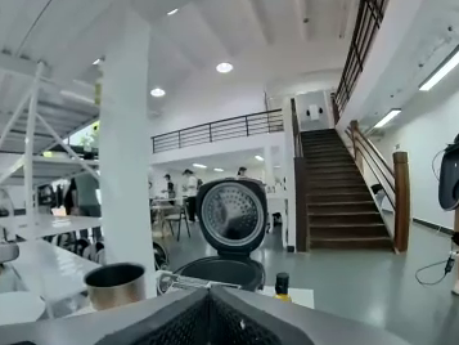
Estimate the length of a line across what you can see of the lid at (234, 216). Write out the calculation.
Physical size ≈ 25.0 cm
Endpoints: (198, 216), (266, 216)
Size in the image = 266 − 198 = 68 px
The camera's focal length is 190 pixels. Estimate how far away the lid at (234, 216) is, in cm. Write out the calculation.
Depth = focal length × physical size ÷ size in the image = 190 × 25.0 ÷ 68 = 69.9 cm
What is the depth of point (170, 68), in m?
5.830
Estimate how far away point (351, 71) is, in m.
3.184
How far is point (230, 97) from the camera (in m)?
6.205
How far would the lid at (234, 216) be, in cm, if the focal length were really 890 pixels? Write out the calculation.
Depth = focal length × physical size ÷ size in the image = 890 × 25.0 ÷ 68 = 327.2 cm
